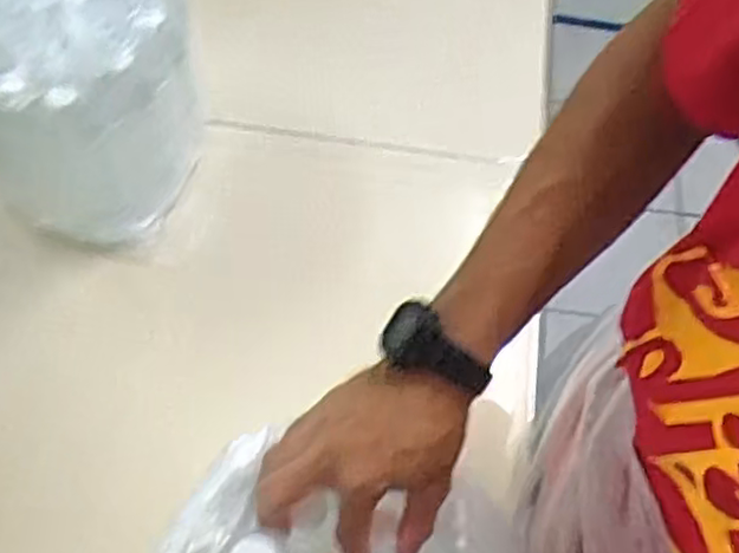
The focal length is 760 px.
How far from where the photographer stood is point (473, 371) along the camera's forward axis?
455 mm

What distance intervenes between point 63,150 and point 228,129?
0.19 metres

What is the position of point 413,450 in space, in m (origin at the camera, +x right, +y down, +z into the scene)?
(0.025, 0.101, 0.443)

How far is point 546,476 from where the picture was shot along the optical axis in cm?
55.2

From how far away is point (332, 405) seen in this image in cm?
47.4

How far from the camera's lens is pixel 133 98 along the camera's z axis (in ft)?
2.21

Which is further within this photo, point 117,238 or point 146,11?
point 117,238

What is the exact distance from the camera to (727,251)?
1.035 feet

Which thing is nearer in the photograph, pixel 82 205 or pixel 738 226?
pixel 738 226

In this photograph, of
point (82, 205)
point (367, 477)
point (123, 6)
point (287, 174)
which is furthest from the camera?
point (287, 174)

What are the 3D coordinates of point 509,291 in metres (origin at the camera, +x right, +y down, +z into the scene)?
(0.082, 0.009, 0.459)

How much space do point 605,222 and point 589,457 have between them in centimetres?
14.9

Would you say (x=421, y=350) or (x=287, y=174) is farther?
(x=287, y=174)

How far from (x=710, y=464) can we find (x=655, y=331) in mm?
82

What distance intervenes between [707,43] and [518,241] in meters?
0.15

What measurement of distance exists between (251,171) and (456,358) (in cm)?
45.7

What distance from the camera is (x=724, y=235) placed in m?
0.32

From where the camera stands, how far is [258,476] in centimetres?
48.0

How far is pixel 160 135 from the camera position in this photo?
0.72 metres

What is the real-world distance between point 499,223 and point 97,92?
0.38 m

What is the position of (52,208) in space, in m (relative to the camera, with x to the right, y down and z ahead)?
(-0.323, -0.069, 0.757)

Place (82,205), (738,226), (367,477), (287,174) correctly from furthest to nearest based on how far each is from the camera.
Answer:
(287,174) > (82,205) > (367,477) > (738,226)

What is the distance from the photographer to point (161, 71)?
2.315 ft
